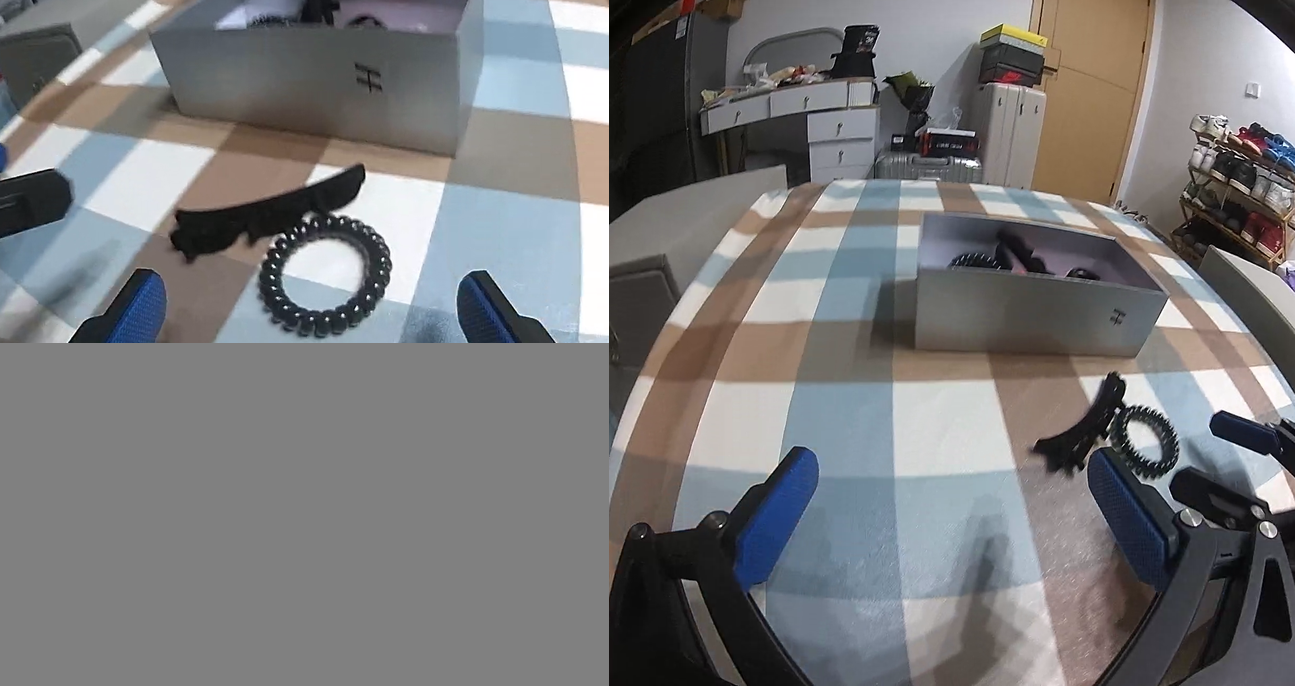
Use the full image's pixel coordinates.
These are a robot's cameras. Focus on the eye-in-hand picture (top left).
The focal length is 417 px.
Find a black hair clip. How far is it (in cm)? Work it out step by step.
Pixel: (270, 217)
Edges: (169, 240), (358, 191)
Span in pixels = √((358 − 169)² + (240 − 191)²) = 195 px
True span ≈ 8.8 cm
Distance from the camera = focal length × true span / span in pixels = 417 × 8.8 / 195 = 18.8 cm
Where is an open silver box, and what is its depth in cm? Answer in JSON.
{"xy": [330, 90], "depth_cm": 20.2}
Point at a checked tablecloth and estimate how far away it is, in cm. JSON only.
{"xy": [606, 164], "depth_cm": 16.8}
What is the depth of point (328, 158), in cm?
21.1
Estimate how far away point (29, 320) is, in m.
0.16
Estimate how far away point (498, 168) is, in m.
0.18
